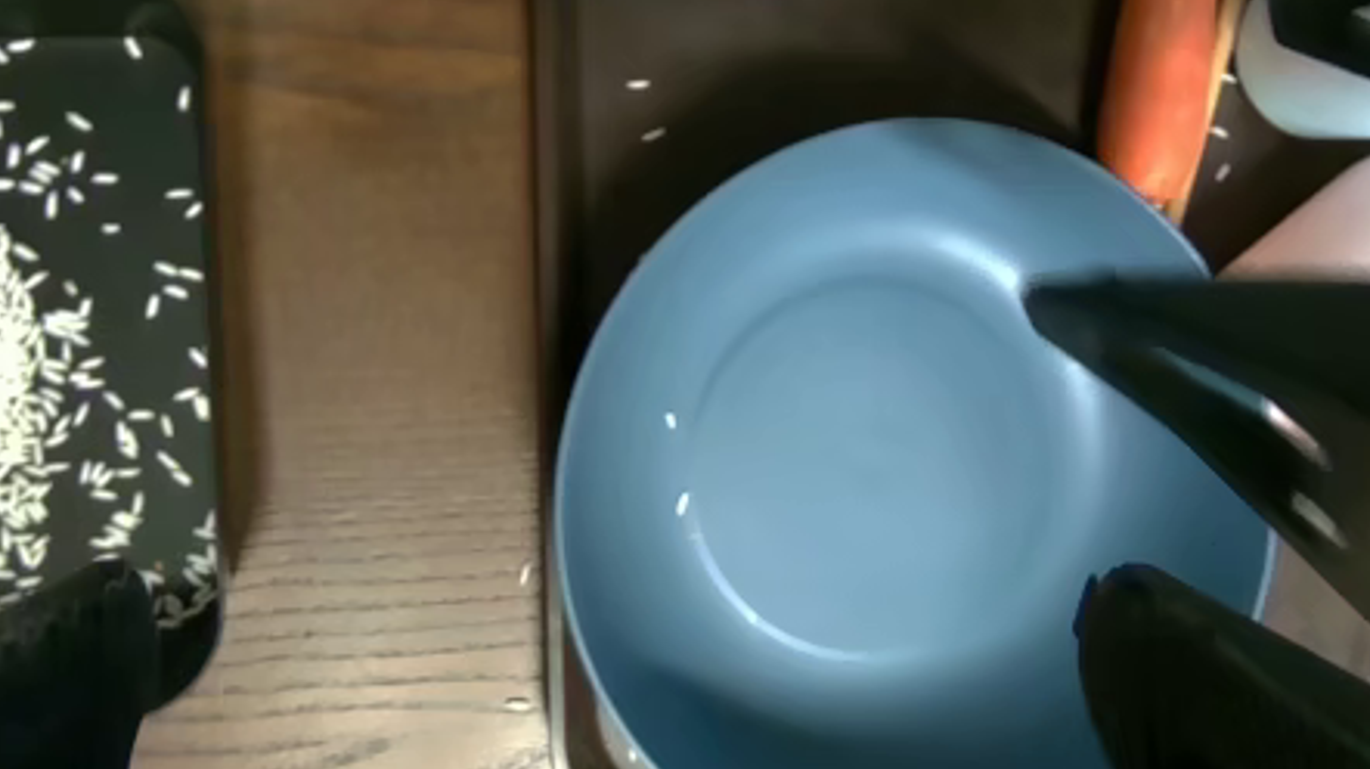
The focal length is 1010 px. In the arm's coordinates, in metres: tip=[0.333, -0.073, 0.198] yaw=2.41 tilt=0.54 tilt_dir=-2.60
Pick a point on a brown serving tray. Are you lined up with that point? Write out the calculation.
Brown serving tray: pixel (962, 32)
Where the gripper would land: (506, 414)
Offset right in the image ≈ 0.140 m
Offset up in the image ≈ 0.119 m
Image right, in the arm's axes = (cos(yaw), sin(yaw)) = (cos(2.41), sin(2.41)) = (-0.744, 0.668)
Image up, in the arm's axes = (-sin(yaw), cos(yaw)) = (-0.668, -0.744)
Move = offset right * image right + offset up * image up = 0.140 * (-0.744, 0.668) + 0.119 * (-0.668, -0.744) = (-0.184, 0.005) m
Goal = tip + move = (0.333, -0.073) + (-0.184, 0.005) = (0.149, -0.068) m
Distance to move = sqrt((-0.184)^2 + 0.005^2) = 0.184 m
Lined up (within 0.02 m)? 0.184 >= 0.02, so no
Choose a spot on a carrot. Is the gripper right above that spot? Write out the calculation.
Carrot: pixel (1154, 100)
Where the gripper would land: (506, 414)
Offset right in the image ≈ 0.189 m
Offset up in the image ≈ 0.095 m
Image right, in the arm's axes = (cos(yaw), sin(yaw)) = (cos(2.41), sin(2.41)) = (-0.744, 0.668)
Image up, in the arm's axes = (-sin(yaw), cos(yaw)) = (-0.668, -0.744)
Move = offset right * image right + offset up * image up = 0.189 * (-0.744, 0.668) + 0.095 * (-0.668, -0.744) = (-0.204, 0.056) m
Goal = tip + move = (0.333, -0.073) + (-0.204, 0.056) = (0.129, -0.017) m
Distance to move = sqrt((-0.204)^2 + 0.056^2) = 0.212 m
Lined up (within 0.02 m)? 0.212 >= 0.02, so no
